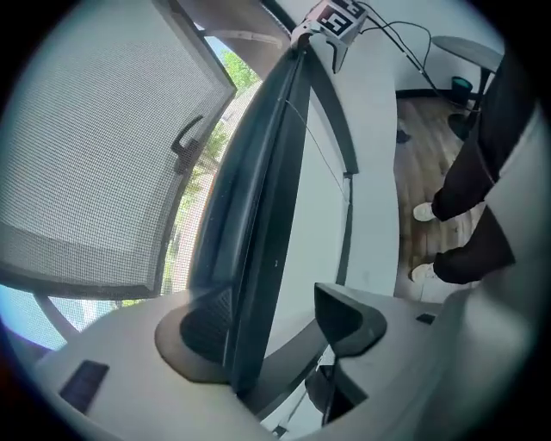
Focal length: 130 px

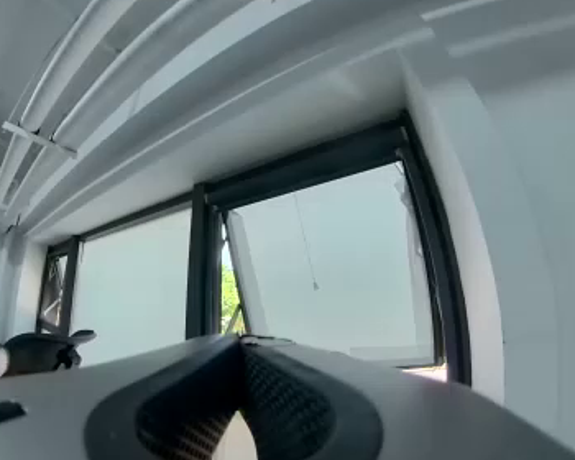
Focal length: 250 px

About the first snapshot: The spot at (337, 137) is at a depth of 0.618m.
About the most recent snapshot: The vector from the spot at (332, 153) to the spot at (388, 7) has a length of 0.520m.
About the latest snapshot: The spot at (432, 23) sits 0.524m from the camera.
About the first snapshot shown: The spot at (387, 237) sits 0.641m from the camera.
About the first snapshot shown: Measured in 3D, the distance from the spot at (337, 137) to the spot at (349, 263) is 0.760m.
